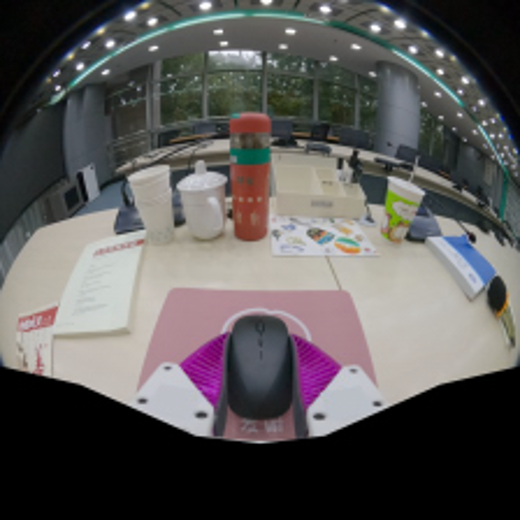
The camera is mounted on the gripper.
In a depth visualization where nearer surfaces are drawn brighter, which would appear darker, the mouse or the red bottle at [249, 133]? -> the red bottle
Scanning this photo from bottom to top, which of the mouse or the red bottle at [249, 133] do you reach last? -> the red bottle
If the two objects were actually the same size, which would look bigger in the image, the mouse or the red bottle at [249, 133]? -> the mouse
